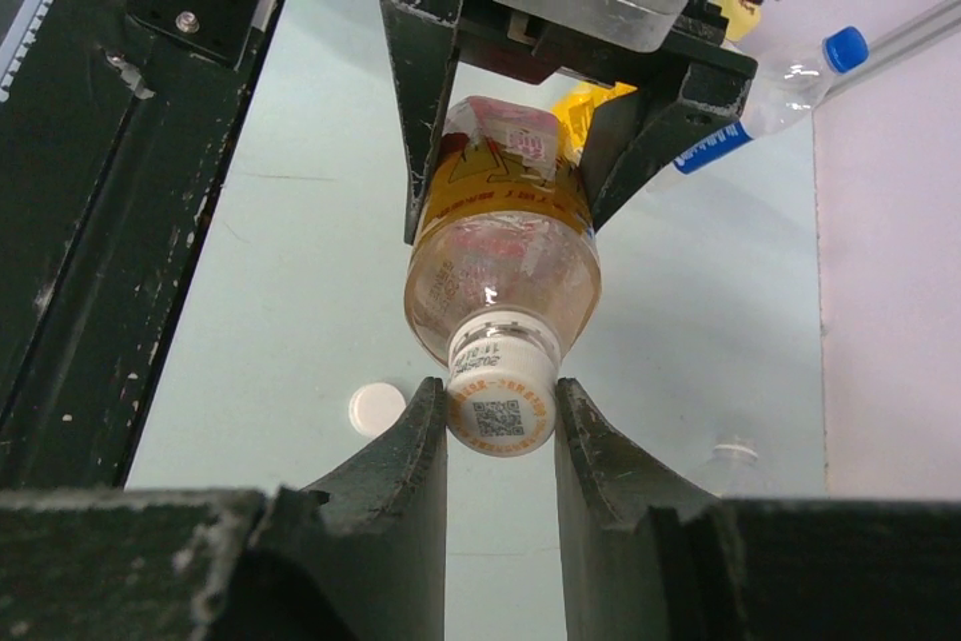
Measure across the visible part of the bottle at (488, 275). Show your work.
Actual span ~ 5.8 cm
Edge pixels: (412, 256), (595, 303)
Apparent span = sqrt((595 - 412)**2 + (303 - 256)**2) = 189 px
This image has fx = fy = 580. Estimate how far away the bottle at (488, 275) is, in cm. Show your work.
Distance from the camera = focal length * actual span / apparent span = 580 * 5.8 / 189 = 17.8 cm
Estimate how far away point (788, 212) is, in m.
0.761
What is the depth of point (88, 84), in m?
0.361
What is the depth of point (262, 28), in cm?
43.2
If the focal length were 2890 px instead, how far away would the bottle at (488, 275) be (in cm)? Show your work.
Distance from the camera = focal length * actual span / apparent span = 2890 * 5.8 / 189 = 88.7 cm
